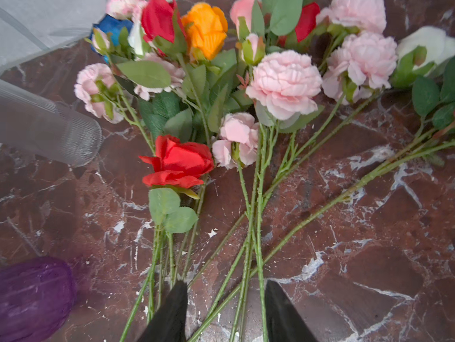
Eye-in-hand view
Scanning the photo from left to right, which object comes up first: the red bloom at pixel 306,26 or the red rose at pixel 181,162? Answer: The red rose.
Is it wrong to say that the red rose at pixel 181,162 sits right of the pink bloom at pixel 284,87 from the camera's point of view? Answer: Yes.
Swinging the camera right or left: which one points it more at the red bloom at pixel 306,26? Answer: Right.
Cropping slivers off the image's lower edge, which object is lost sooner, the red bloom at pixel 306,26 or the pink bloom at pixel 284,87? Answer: The pink bloom.
